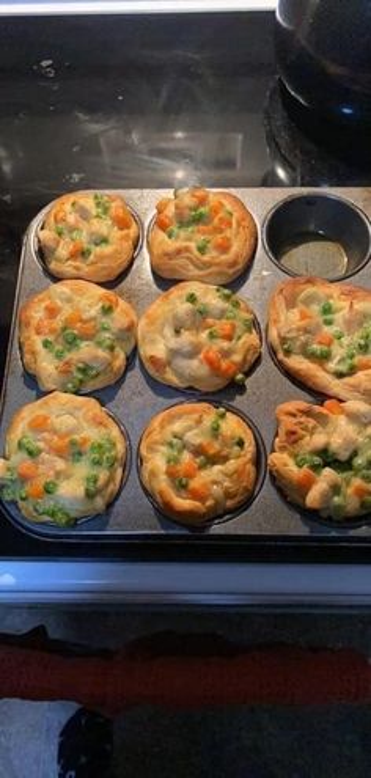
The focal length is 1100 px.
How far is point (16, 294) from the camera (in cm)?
71.1
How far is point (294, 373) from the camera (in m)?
0.669
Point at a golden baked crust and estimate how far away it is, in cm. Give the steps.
Location: (198, 337)
Endpoints: (139, 335), (258, 338)
Apparent size = √((258 - 139)² + (338 - 335)²) = 119 px
Physical size ≈ 7.3 cm
Depth = focal length · physical size / apparent size = 1100 · 7.3 / 119 = 67.5 cm
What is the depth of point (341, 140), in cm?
76.7
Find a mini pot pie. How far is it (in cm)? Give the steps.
Location: (198, 462)
Endpoints: (173, 406), (220, 516)
Apparent size = √((220 - 173)² + (516 - 406)²) = 120 px
Physical size ≈ 7.0 cm
Depth = focal length · physical size / apparent size = 1100 · 7.0 / 120 = 64.2 cm
